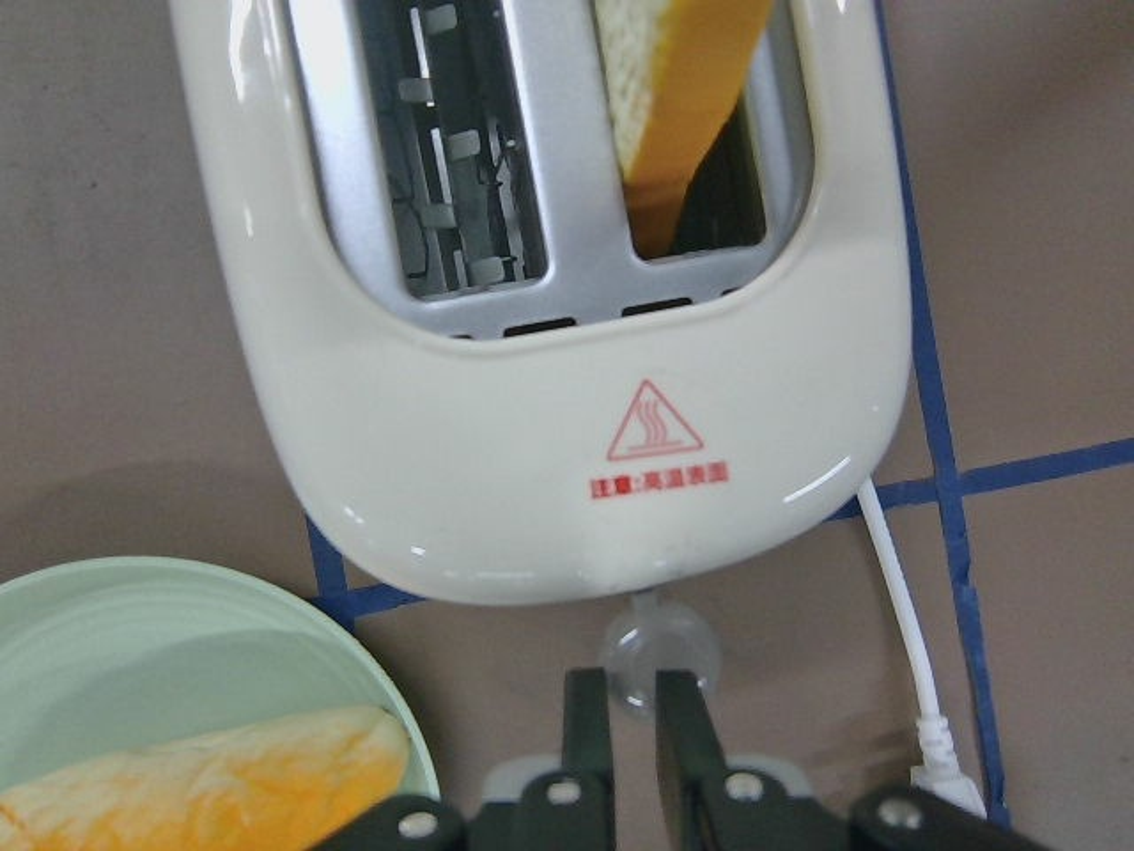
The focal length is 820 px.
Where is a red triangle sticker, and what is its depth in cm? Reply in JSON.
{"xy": [651, 429], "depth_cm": 14.8}
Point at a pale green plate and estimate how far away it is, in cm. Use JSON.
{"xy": [124, 651], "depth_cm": 28.2}
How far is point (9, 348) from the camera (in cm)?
28.1
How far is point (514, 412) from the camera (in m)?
0.146
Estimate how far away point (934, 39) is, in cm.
31.7
